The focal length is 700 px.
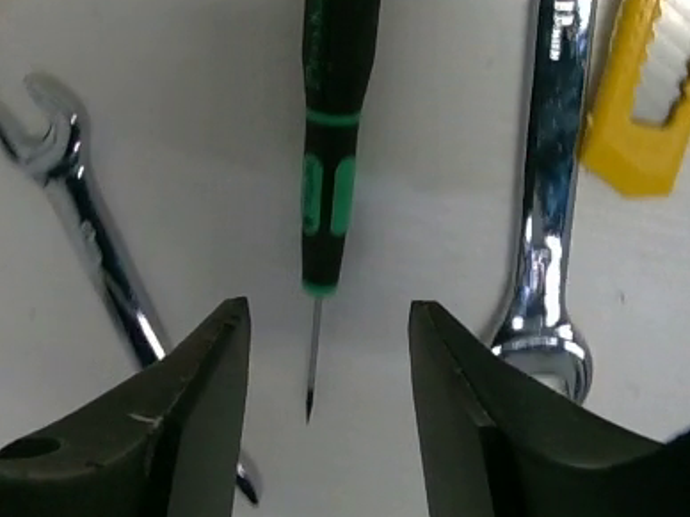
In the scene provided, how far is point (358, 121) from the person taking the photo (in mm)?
163

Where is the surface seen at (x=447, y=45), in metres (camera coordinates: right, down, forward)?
(0.024, -0.050, 0.161)

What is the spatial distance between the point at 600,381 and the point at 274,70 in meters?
0.124

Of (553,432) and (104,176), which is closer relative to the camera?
(553,432)

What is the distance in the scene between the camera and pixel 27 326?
214 mm

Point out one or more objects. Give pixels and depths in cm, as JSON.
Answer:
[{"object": "small wrench", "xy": [89, 219], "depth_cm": 19.2}, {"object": "big wrench", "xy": [557, 95], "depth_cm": 15.8}, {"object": "black screwdriver", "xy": [328, 114], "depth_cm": 15.7}, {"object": "yellow knife", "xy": [676, 6], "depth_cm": 14.7}]

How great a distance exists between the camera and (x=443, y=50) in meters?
0.162

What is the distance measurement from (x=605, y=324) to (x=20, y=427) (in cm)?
18.8

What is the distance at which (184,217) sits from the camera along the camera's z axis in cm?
19.0

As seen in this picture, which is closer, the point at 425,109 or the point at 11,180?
the point at 425,109

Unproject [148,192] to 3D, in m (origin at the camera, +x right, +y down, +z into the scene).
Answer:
(-0.053, -0.018, 0.188)

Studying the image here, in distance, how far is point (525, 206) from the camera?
0.176 m

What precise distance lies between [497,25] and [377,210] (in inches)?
2.16

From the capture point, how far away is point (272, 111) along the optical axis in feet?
0.568

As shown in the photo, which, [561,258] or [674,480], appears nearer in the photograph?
[674,480]

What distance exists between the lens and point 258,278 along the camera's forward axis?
0.645ft

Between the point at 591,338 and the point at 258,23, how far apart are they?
12.1cm

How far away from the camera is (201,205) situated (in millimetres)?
188
